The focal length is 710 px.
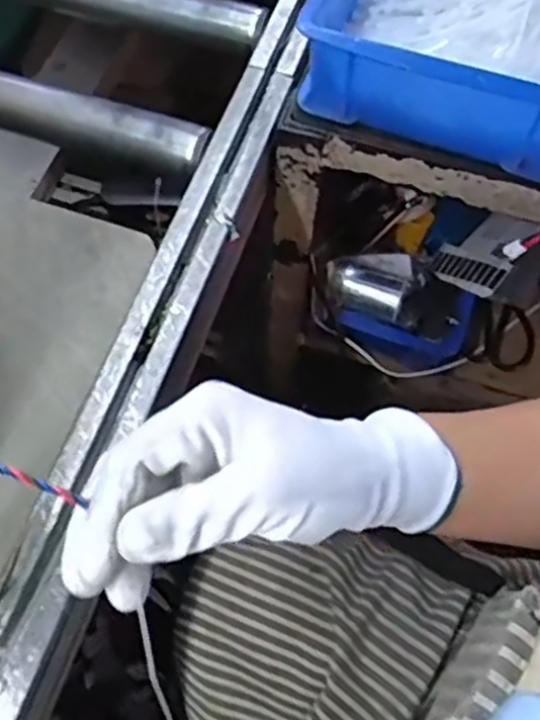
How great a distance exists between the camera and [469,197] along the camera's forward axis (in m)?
0.53

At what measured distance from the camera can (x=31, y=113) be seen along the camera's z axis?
55.6 centimetres

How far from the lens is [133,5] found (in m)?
0.61

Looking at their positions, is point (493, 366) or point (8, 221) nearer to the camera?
point (8, 221)

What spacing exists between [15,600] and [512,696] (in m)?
0.25

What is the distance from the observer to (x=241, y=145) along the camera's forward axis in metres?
0.53

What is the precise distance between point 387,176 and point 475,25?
126 mm

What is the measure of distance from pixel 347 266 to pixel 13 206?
41.6cm

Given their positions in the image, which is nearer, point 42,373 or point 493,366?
point 42,373

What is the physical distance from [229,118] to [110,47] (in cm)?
39.1

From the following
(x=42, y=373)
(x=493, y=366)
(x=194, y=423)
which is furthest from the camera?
(x=493, y=366)

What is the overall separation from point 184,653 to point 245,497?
0.35m

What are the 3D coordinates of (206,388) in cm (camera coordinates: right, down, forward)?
(-2.8, 1.1, 31.0)

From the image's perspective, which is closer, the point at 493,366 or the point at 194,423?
the point at 194,423

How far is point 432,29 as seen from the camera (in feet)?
1.67

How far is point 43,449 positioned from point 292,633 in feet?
0.81

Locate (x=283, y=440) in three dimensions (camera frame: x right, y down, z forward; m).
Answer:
(0.005, 0.031, 0.303)

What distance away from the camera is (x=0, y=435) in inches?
17.03

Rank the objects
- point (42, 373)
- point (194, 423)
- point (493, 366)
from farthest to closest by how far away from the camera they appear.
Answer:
1. point (493, 366)
2. point (42, 373)
3. point (194, 423)

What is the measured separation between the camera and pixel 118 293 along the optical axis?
47.2cm

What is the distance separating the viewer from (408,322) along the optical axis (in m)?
0.83

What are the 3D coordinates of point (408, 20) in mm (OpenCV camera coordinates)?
(105, -259, 515)

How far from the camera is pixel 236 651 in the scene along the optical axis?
57.7 cm
